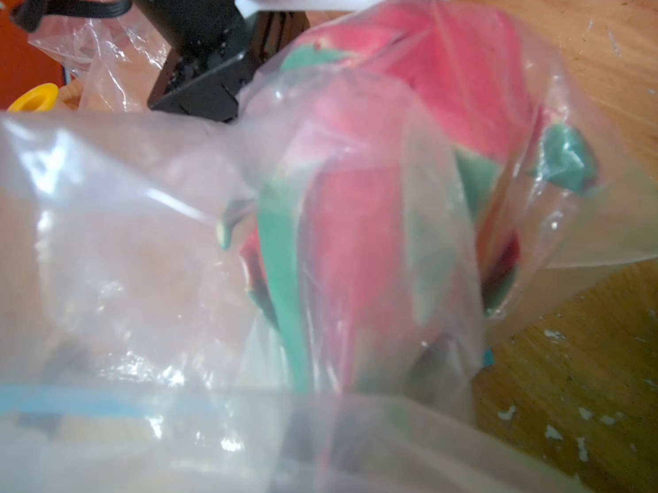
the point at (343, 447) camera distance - 0.07 meters
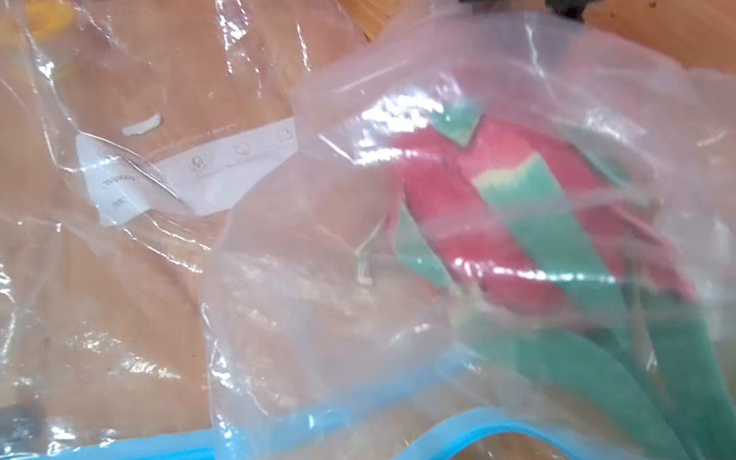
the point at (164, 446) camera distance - 0.18 meters
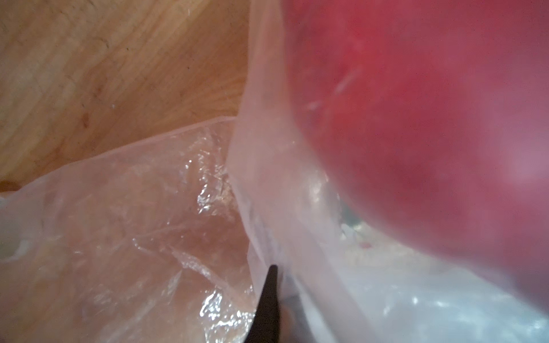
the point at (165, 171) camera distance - 0.12 meters
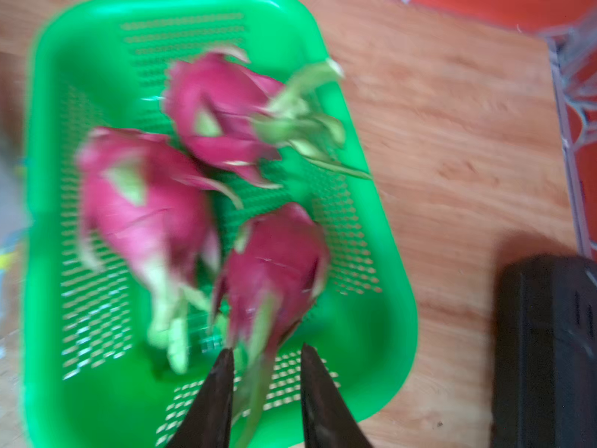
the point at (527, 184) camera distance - 0.38 meters
